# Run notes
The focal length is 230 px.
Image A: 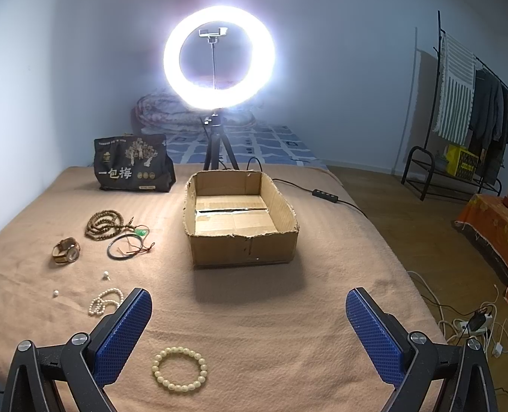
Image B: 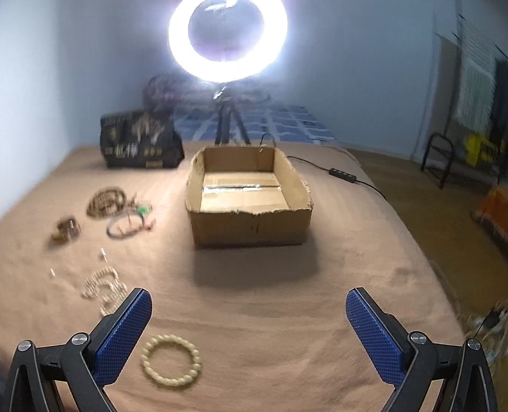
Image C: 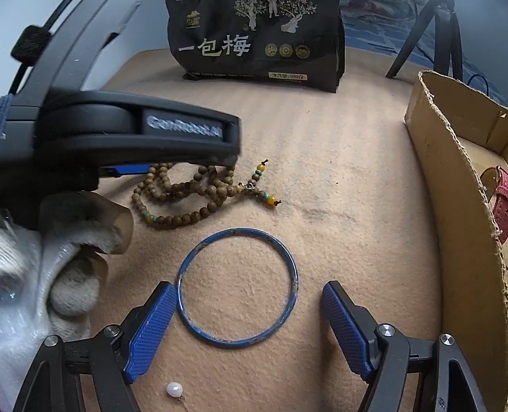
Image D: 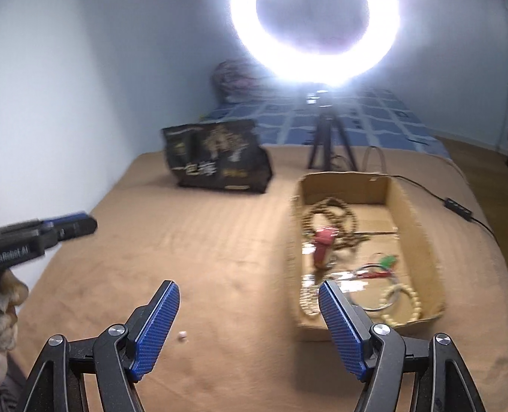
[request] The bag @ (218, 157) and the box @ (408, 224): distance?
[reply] 37 centimetres.
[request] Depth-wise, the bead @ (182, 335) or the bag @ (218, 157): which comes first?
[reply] The bead.
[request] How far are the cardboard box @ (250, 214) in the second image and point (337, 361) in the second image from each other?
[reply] 20 centimetres.
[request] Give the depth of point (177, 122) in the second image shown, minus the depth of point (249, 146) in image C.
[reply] 81 centimetres.
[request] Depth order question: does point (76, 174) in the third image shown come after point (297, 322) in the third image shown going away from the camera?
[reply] No.
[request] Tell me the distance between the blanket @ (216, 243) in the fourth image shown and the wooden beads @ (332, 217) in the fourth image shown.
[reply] 20 centimetres.
